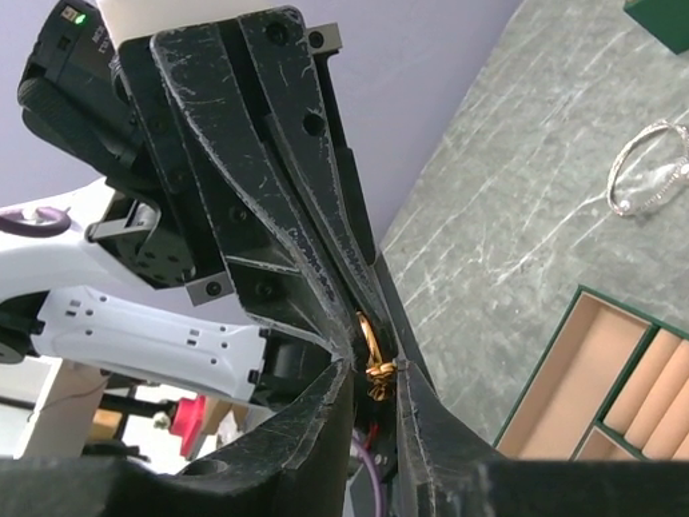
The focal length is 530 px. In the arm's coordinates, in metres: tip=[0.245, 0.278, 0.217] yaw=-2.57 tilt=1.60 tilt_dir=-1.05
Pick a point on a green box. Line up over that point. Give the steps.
Green box: pixel (685, 19)
Spot straight below the gripper: (372, 372)
Offset right in the picture ~ 0.103 m
Offset up in the picture ~ 0.286 m
Picture right, in the arm's axes = (cos(yaw), sin(yaw)) = (cos(-2.57), sin(-2.57)) = (-0.841, -0.541)
Picture up, in the arm's axes = (-sin(yaw), cos(yaw)) = (0.541, -0.841)
Move = offset right * picture right + offset up * picture up = 0.103 * (-0.841, -0.541) + 0.286 * (0.541, -0.841) = (0.068, -0.296) m
Target = tip + move = (0.245, 0.278) + (0.068, -0.296) = (0.313, -0.018) m
Length of the move = sqrt(0.068**2 + (-0.296)**2) = 0.304 m
Lined up to begin with (within 0.02 m)? 0.304 >= 0.02, so no
